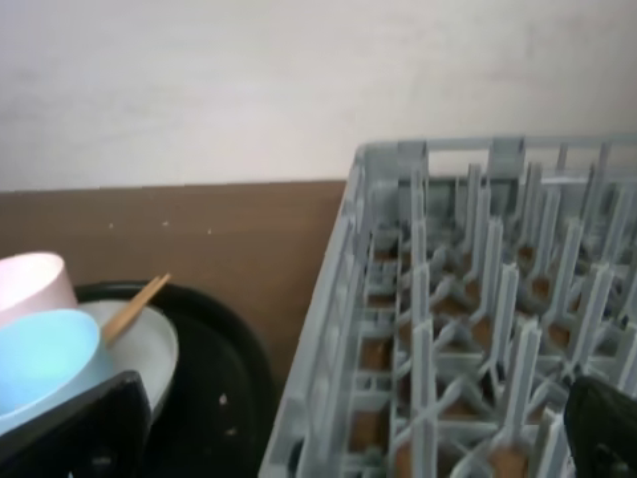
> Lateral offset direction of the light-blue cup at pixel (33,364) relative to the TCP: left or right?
Left.
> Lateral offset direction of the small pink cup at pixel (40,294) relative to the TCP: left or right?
Left.
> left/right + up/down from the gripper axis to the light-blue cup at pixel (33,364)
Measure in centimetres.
19 cm left / 11 cm down.
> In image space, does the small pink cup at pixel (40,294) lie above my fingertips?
Yes.
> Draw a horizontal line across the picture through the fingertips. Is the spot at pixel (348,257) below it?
No.
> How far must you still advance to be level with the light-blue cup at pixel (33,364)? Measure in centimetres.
13 cm.
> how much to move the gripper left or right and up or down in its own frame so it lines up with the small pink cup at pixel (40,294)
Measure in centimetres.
21 cm left / 8 cm down.
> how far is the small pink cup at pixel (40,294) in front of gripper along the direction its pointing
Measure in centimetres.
17 cm.
